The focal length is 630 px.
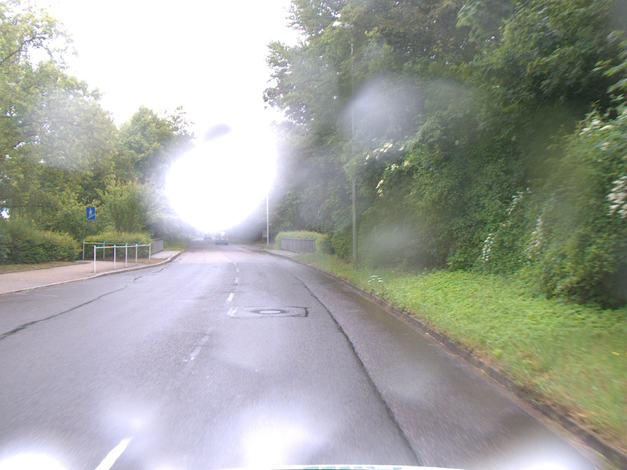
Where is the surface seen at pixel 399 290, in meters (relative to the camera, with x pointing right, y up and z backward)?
(1.98, -1.21, -14.52)

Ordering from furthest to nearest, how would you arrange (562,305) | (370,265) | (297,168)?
(297,168), (370,265), (562,305)

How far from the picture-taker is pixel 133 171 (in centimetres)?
6118

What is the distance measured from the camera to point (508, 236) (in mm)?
14748

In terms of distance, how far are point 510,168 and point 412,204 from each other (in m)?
3.17

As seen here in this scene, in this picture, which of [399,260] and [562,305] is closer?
[562,305]

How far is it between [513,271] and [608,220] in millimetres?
5994

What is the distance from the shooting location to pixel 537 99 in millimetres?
14278

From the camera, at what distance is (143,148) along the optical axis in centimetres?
6427

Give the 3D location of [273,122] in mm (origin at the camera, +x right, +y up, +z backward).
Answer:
(-2366, 6346, -37467)

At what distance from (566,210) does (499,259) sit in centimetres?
546

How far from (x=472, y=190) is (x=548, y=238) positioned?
5.82 metres

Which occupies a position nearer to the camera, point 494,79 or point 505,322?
point 505,322

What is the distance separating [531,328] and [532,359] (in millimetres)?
1301

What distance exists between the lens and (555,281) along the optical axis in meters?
10.4

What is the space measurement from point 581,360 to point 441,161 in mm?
11134

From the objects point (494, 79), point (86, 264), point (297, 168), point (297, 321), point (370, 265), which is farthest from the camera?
point (297, 168)

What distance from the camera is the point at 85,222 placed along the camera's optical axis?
38178mm

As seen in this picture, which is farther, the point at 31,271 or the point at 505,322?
the point at 31,271

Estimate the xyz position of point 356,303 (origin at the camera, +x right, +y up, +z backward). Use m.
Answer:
(0.98, -1.51, -14.56)

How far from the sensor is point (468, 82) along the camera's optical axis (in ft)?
55.0

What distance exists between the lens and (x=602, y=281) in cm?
919

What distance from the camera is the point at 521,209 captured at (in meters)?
15.0
